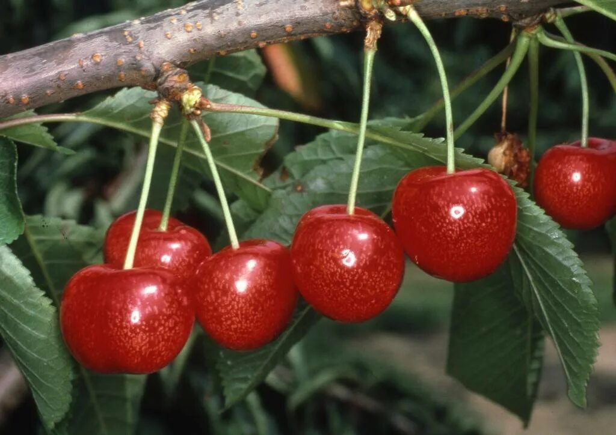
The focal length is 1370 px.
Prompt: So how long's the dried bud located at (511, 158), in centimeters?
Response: 1.2cm.

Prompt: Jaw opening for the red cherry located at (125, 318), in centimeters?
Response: Roughly 2.3cm.

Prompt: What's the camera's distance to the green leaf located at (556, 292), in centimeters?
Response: Estimated at 25.1cm.

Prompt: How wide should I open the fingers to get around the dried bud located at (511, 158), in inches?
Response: 0.3in wide.

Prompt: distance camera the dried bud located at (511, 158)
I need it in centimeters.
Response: The dried bud located at (511, 158) sits about 27.8cm away.

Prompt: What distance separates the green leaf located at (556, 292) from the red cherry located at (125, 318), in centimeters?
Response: approx 7.9cm

